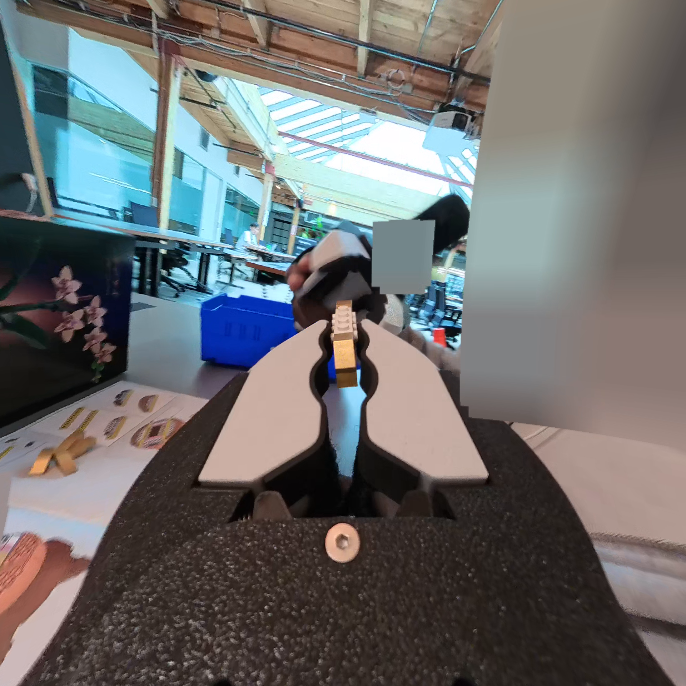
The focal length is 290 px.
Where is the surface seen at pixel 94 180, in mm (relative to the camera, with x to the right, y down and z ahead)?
(-3589, -2346, 4157)

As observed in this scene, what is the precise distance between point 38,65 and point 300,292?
6078 millimetres

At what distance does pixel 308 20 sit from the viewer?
3282 millimetres

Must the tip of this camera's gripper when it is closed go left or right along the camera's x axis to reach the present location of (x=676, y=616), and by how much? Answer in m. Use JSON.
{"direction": "right", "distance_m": 0.161}

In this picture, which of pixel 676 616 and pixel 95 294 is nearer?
pixel 676 616

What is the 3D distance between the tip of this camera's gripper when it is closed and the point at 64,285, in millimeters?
322

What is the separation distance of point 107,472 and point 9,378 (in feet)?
0.425

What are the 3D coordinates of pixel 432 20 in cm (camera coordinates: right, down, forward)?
(90.1, -324.4, 289.6)

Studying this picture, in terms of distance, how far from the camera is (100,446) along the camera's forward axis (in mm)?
275

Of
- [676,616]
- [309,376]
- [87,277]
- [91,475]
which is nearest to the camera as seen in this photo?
[309,376]

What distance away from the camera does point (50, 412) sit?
0.985 ft

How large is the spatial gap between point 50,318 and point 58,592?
244mm

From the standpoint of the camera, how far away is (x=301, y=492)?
0.073m

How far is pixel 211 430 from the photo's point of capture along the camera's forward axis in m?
0.075

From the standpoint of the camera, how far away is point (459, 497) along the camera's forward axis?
2.37 inches

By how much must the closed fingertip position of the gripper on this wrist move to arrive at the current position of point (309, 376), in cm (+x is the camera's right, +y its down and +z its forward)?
(-1.1, 2.0, -5.1)

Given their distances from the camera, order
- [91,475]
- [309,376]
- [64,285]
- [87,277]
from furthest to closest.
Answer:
[87,277]
[64,285]
[91,475]
[309,376]

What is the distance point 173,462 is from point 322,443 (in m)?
0.035

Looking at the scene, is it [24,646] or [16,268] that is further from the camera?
[16,268]

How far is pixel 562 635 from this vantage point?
0.040 m

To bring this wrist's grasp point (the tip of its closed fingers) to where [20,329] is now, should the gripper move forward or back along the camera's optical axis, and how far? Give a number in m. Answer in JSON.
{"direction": "forward", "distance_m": 0.118}

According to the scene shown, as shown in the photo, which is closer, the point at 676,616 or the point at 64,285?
the point at 676,616

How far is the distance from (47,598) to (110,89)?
6.164 meters

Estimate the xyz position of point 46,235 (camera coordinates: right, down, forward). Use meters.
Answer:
(-0.272, -0.098, 0.264)

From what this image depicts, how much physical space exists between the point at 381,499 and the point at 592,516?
14.2cm

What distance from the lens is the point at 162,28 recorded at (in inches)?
135.56

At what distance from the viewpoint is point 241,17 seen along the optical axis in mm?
3409
